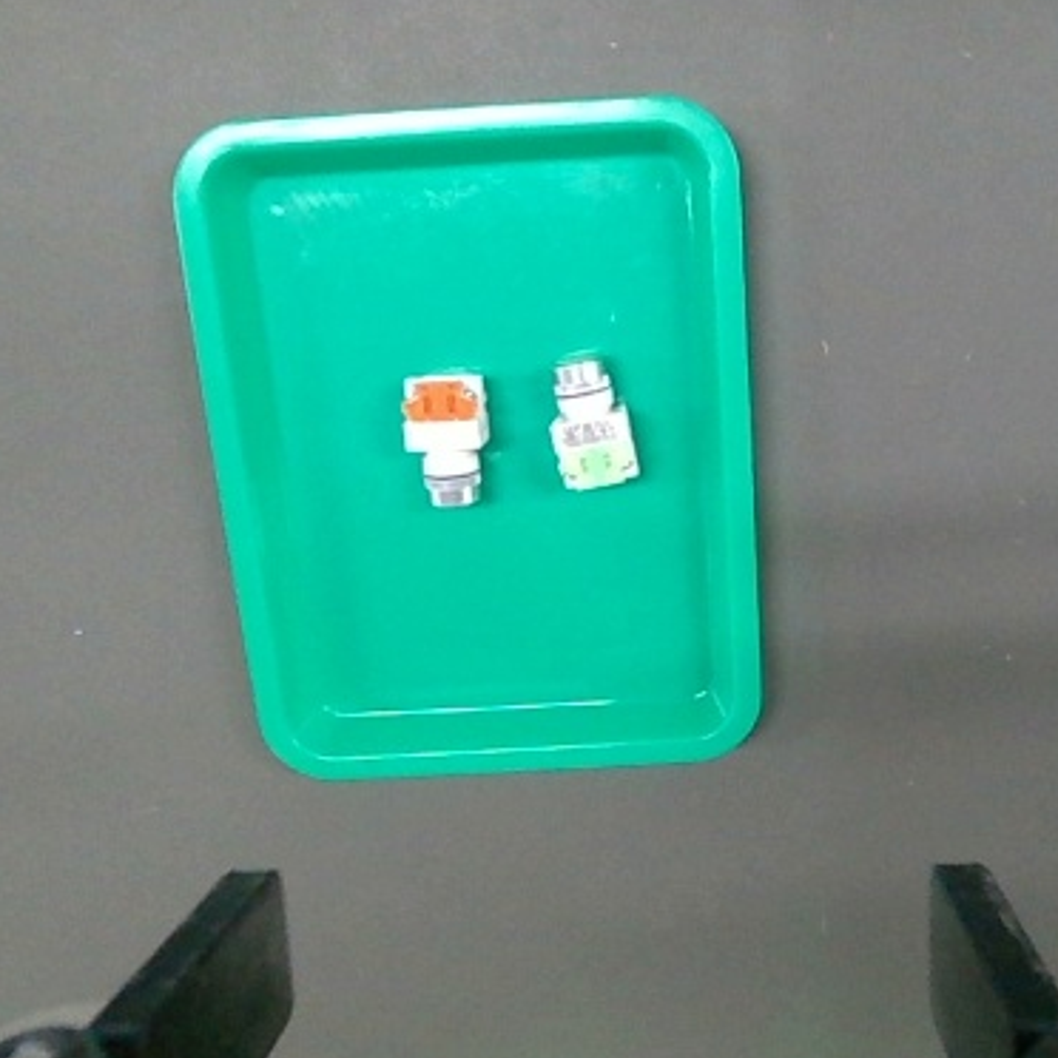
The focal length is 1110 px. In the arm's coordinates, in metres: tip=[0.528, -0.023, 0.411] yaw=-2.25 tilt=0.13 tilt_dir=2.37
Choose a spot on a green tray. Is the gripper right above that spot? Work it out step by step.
Green tray: pixel (538, 627)
Where the gripper would land: (672, 469)
Gap right in the picture ≈ -0.073 m
Gap up in the picture ≈ -0.085 m
Picture right, in the arm's axes = (cos(yaw), sin(yaw)) = (cos(-2.25), sin(-2.25)) = (-0.628, -0.778)
Picture up, in the arm's axes = (-sin(yaw), cos(yaw)) = (0.778, -0.628)
Move = gap right * picture right + gap up * picture up = -0.073 * (-0.628, -0.778) + (-0.085) * (0.778, -0.628) = (-0.020, 0.110) m
Target = tip + move = (0.528, -0.023) + (-0.020, 0.110) = (0.508, 0.087) m
Distance to move = sqrt((-0.020)^2 + 0.110^2) = 0.112 m
Lined up (within 0.02 m)? 0.112 >= 0.02, so no
